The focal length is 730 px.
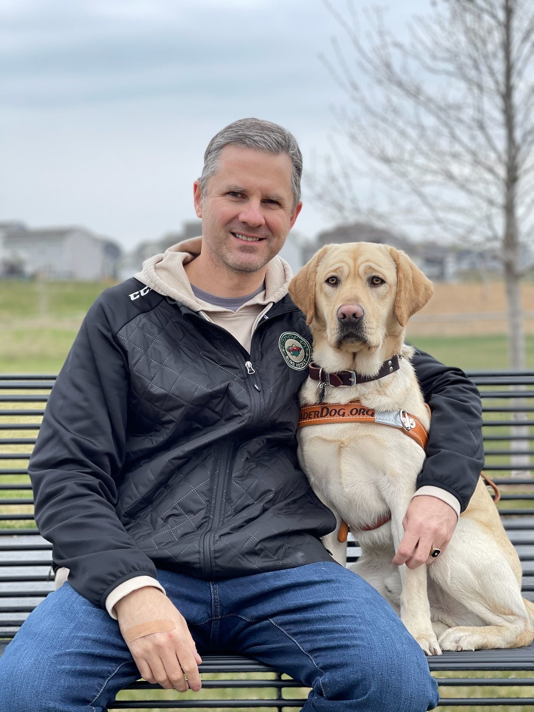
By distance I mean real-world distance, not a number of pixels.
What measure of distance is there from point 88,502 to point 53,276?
51917mm

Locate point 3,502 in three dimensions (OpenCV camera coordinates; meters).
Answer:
(-1.11, 0.62, 3.07)

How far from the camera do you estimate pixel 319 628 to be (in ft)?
6.56

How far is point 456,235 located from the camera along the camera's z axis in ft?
20.9

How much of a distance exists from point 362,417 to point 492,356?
56.0ft

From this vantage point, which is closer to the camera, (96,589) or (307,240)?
(96,589)

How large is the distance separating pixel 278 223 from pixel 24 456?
4.93 feet

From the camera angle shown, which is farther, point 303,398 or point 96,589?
point 303,398

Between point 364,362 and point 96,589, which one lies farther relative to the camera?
point 364,362

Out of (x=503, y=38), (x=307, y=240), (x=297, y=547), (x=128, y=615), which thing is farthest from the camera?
(x=307, y=240)

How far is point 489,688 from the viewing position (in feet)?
12.2

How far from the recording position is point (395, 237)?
22.5ft

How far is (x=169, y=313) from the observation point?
7.84ft

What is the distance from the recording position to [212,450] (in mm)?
2293

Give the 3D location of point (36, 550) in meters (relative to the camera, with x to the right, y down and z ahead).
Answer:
(-0.94, 0.80, 2.99)

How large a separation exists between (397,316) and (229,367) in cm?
68

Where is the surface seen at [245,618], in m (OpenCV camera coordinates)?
(-0.06, 0.77, 2.14)

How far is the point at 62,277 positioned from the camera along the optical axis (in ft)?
171

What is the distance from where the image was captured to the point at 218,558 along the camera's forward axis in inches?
83.4

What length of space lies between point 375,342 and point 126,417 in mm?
892

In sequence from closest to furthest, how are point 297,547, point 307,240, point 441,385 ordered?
1. point 297,547
2. point 441,385
3. point 307,240

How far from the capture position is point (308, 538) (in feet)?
7.54

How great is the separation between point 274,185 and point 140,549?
4.13 feet
